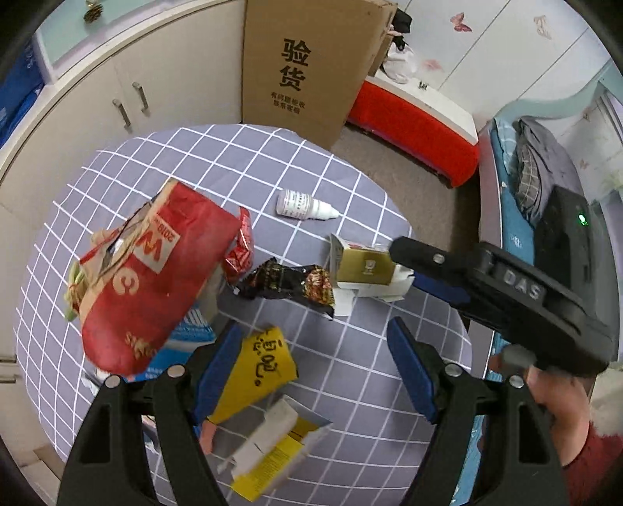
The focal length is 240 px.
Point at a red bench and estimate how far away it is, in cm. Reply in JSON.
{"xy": [421, 124], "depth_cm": 99.7}
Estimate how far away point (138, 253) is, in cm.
10.3
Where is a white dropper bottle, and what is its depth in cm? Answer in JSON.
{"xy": [303, 204], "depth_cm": 21.1}
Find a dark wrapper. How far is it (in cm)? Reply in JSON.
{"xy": [287, 282], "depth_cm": 19.2}
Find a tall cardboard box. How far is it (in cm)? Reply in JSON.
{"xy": [311, 67], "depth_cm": 63.0}
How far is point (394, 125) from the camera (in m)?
1.077
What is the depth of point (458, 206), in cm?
127.1
